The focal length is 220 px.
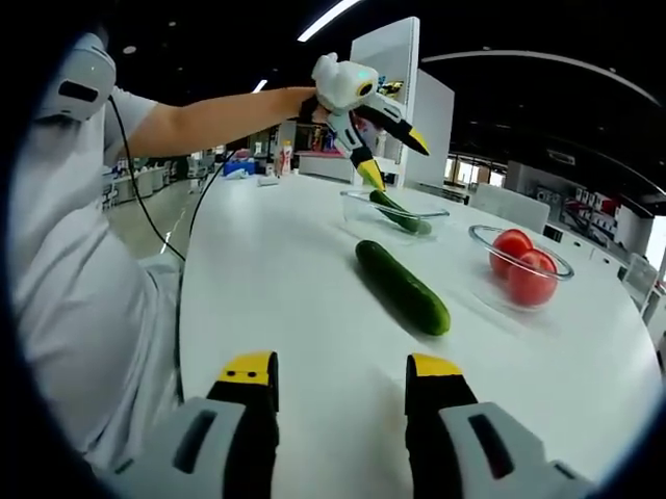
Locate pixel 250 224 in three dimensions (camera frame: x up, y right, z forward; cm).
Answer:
(4.7, -17.8, 38.2)

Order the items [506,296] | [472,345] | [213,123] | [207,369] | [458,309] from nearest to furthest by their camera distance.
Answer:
[207,369] < [472,345] < [458,309] < [506,296] < [213,123]

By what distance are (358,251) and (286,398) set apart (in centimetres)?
18.7

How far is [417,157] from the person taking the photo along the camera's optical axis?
8.897ft

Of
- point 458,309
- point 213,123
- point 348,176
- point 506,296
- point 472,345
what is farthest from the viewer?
point 348,176

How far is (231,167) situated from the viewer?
47.05 inches

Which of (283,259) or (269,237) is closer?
(283,259)

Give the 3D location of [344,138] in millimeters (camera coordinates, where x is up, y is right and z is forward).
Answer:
(152, 0, 273)

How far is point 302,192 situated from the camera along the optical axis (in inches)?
29.01

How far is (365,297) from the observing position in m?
0.209

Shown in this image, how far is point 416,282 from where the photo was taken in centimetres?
19.0

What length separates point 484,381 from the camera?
11.4 centimetres

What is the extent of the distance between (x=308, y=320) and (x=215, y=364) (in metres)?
0.083

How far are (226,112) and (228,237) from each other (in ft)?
0.682

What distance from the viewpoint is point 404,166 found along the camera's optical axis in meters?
1.246

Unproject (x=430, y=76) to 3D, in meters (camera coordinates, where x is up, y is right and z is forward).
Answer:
(2.566, 1.260, 2.295)

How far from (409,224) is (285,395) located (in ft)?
1.016

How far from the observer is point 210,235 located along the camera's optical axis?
0.313 m

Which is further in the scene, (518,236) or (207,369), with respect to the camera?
(518,236)

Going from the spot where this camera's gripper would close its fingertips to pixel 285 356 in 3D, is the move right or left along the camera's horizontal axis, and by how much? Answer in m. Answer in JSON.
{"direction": "left", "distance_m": 0.052}

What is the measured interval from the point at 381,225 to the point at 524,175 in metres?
6.386

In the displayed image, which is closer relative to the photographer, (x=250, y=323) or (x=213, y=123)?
(x=250, y=323)

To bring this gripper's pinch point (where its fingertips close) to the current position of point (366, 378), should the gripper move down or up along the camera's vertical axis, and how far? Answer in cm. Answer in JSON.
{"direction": "down", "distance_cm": 2.8}

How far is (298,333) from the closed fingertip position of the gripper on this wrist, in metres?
0.055

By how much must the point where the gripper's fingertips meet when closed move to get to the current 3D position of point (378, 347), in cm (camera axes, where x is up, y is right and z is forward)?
(-1.8, 1.3, 2.2)

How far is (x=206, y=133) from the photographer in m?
0.272

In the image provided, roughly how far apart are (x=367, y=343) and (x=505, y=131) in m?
5.707
